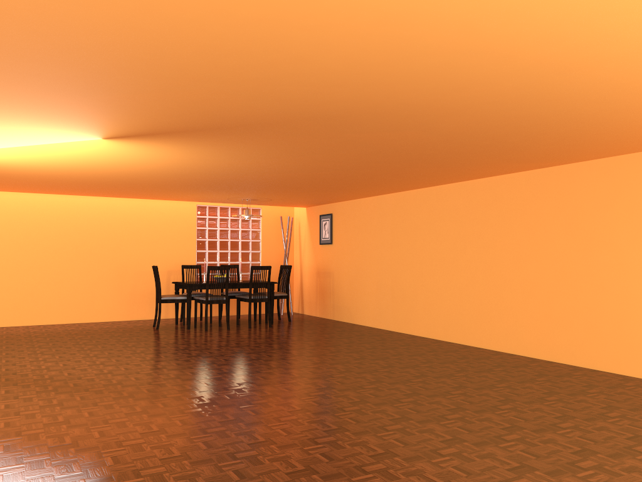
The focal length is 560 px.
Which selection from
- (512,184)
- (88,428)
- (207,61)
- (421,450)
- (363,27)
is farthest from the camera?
(512,184)

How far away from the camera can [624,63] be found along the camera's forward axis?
231 centimetres

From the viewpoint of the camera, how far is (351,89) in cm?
269

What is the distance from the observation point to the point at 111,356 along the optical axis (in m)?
5.06

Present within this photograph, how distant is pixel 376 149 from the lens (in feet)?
13.6

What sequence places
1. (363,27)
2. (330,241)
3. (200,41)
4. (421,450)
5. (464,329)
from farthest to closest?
1. (330,241)
2. (464,329)
3. (421,450)
4. (200,41)
5. (363,27)

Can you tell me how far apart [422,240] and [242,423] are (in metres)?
3.89

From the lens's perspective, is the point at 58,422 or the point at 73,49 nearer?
the point at 73,49

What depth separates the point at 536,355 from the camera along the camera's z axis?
16.5 ft

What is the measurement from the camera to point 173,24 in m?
1.94

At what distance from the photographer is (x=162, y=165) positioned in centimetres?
490

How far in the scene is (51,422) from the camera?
3.03m

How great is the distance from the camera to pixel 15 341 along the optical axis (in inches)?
234

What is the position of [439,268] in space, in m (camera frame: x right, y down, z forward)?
(1.31, 0.31, 6.18)

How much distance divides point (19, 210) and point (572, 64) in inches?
280

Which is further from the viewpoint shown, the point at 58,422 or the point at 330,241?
the point at 330,241

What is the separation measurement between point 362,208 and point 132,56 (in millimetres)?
5455

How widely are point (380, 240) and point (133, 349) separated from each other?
10.8 ft

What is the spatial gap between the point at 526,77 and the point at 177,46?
1.52m

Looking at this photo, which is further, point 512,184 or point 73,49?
point 512,184

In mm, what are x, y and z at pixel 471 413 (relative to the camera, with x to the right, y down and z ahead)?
(879, 1003, 3240)

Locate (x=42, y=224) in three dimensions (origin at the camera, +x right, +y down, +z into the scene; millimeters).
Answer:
(-3741, -223, 7464)

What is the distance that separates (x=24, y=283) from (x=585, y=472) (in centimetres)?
710
